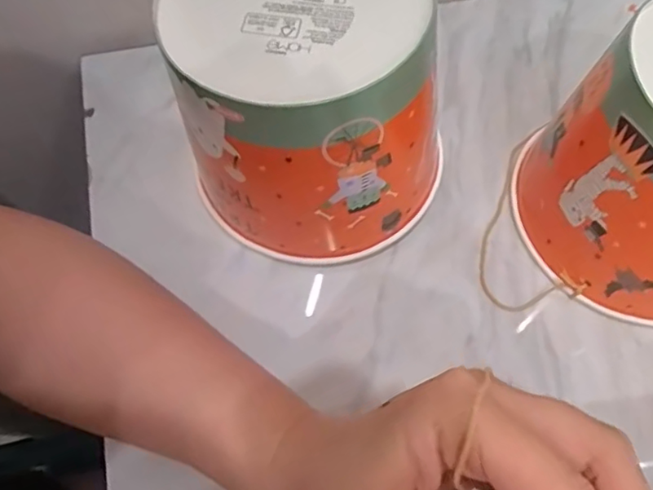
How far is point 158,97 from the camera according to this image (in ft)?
1.35

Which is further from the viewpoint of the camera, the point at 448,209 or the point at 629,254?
the point at 448,209

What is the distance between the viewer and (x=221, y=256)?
35.9 cm

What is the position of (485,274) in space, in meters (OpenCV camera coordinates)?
(0.100, 0.018, 0.351)

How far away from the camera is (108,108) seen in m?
0.41

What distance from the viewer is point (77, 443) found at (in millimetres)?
629

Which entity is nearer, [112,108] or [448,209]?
[448,209]

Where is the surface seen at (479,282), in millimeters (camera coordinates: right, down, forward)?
(96, 23, 349)

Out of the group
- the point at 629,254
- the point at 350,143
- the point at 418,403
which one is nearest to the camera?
the point at 418,403

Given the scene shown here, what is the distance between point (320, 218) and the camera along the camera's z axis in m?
0.31

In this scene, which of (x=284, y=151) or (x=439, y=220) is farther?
(x=439, y=220)

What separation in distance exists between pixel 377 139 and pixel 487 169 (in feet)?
0.48

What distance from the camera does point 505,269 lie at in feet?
1.16

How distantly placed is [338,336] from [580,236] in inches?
5.93

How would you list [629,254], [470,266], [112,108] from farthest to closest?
[112,108], [470,266], [629,254]

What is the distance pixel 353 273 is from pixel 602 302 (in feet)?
0.50

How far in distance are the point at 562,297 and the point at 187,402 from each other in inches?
8.99

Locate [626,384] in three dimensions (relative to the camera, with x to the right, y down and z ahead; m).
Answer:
(0.175, 0.080, 0.323)

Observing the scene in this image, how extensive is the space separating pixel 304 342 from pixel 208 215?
10.3cm

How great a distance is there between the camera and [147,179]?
386 millimetres

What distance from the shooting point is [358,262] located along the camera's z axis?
0.35 meters

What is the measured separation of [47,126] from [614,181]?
42.5cm

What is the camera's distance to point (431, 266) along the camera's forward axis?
35.5cm
